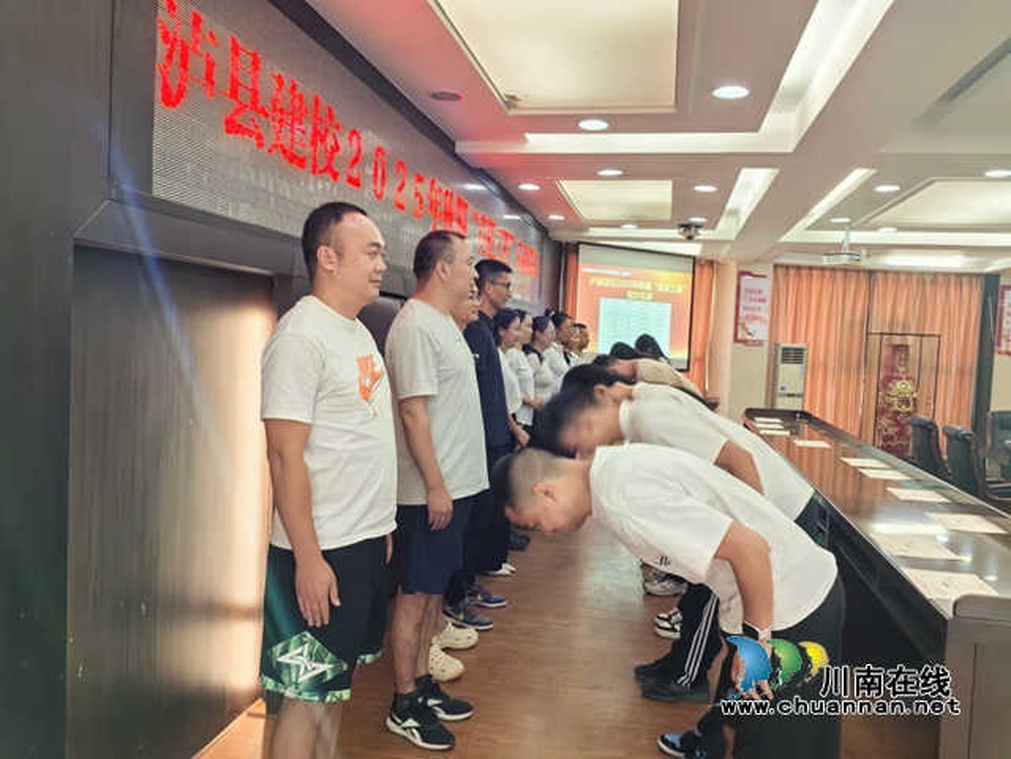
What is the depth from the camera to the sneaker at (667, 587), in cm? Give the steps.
Edges: (644, 592), (686, 583)
Real size parallel to the image plane: about 24.0 cm
Size in the image = sqrt((686 - 644)^2 + (592 - 583)^2) = 43 px
Focal length: about 790 px
Depth = focal length * real size / size in the image = 790 * 24.0 / 43 = 440.9 cm
